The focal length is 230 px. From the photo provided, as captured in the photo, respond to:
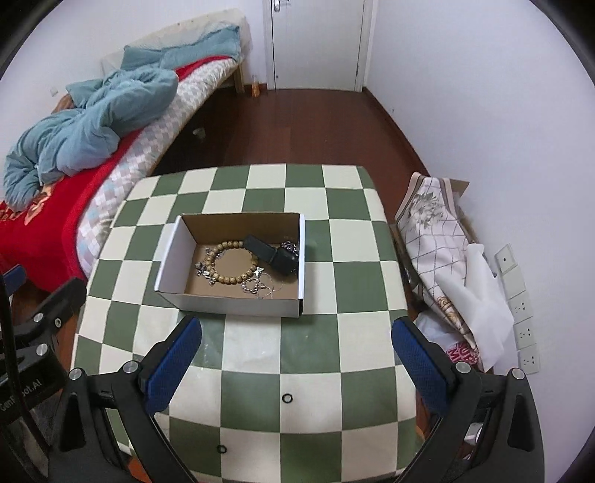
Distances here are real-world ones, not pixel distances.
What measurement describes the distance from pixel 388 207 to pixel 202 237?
90.8 centimetres

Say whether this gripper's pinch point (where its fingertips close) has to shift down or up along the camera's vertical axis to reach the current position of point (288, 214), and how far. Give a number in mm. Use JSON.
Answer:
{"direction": "up", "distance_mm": 87}

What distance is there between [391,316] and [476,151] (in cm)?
82.8

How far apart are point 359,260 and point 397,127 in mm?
1443

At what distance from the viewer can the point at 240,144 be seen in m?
1.277

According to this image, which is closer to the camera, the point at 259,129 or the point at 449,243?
the point at 449,243

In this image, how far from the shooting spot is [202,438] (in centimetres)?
20.4

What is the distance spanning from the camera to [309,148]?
1240 millimetres

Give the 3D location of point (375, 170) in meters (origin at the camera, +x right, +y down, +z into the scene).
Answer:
(0.439, -0.453, 1.153)

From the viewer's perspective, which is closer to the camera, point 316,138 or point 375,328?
point 375,328

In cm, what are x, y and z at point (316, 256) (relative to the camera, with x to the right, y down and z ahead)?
(3.1, 0.6, 34.7)

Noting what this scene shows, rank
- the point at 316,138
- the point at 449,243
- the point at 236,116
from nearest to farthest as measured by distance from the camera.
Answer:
the point at 449,243, the point at 316,138, the point at 236,116

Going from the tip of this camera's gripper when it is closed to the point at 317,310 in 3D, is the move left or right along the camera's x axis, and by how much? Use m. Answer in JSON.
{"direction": "right", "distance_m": 0.028}

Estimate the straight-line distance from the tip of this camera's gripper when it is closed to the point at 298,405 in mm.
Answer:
185

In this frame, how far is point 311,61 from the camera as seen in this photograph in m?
1.569

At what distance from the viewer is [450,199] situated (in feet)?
2.195

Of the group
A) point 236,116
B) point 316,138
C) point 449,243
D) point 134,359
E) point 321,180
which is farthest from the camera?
point 236,116

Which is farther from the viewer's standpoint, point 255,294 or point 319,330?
point 255,294

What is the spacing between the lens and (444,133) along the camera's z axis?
32.26 inches

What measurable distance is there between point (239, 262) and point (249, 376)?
0.546 feet

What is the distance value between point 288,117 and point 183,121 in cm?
96.2

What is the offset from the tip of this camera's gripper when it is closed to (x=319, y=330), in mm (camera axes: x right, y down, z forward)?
(29, 66, 159)

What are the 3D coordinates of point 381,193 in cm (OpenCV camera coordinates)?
(42.3, -29.4, 105.6)

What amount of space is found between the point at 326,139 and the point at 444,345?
1.277m

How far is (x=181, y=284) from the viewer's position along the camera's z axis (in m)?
0.302

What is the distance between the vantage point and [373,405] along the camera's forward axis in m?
0.232

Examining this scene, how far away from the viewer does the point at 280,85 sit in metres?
1.809
